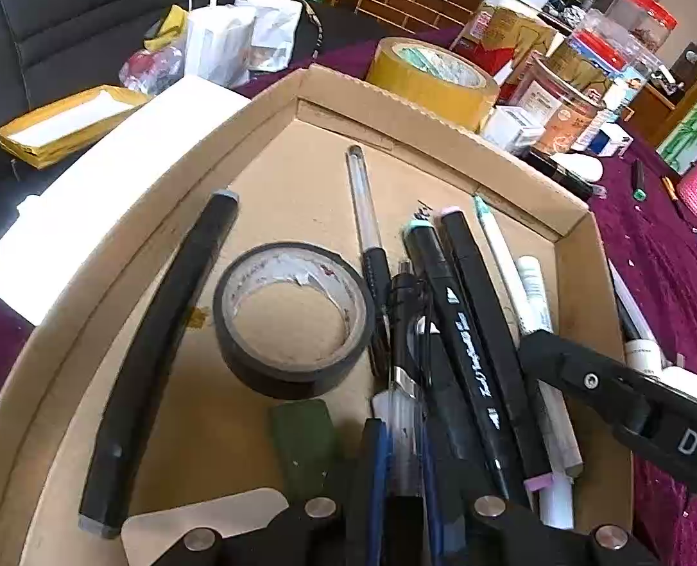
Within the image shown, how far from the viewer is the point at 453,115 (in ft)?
0.908

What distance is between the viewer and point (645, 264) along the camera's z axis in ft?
0.968

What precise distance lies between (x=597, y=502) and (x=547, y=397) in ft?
0.166

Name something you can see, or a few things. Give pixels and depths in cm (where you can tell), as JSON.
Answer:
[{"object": "shallow cardboard tray", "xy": [86, 303], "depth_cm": 11.1}, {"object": "black-and-clear ballpoint pen", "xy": [406, 344]}]

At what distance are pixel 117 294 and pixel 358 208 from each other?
0.122 meters

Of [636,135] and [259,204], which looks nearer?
[259,204]

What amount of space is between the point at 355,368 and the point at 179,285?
7.4cm

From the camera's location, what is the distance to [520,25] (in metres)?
0.298

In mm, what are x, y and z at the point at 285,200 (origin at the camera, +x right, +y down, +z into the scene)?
(-32, -41, 193)

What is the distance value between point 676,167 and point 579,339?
4.843 feet

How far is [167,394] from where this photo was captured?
4.90 inches

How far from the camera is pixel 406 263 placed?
0.609 feet

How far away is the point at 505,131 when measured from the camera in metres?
0.298

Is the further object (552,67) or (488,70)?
(488,70)

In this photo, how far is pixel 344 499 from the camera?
0.080 meters

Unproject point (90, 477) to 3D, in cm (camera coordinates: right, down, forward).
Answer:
(-8.1, 5.4, 9.0)

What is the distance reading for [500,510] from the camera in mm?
68

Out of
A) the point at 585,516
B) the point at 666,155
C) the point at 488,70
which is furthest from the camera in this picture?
the point at 666,155
